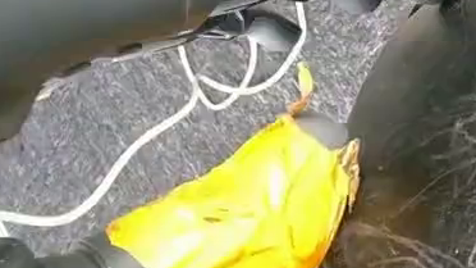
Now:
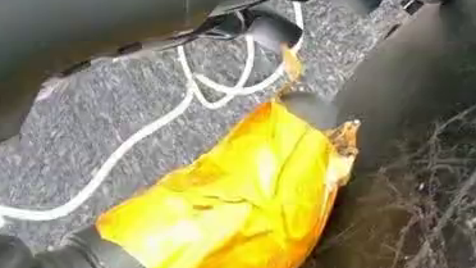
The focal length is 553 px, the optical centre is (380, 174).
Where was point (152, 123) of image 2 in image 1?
[156, 127]
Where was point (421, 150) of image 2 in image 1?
out of view
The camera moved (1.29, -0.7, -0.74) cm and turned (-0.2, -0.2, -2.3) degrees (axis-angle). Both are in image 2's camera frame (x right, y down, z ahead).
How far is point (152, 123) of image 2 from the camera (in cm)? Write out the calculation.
Same point in image 1: (156, 127)
Lens distortion: small
Corrected for the turn = (156, 127) rotated by (0.2, 0.2, 2.3) degrees = (160, 116)
Shift in x = 160 - 152 = 8 px, too small to triangulate
Estimated depth ≈ 64.1 cm
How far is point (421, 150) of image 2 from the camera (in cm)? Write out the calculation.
Same point in image 1: out of view, so can't triangulate
Estimated depth ≈ 9.2 cm
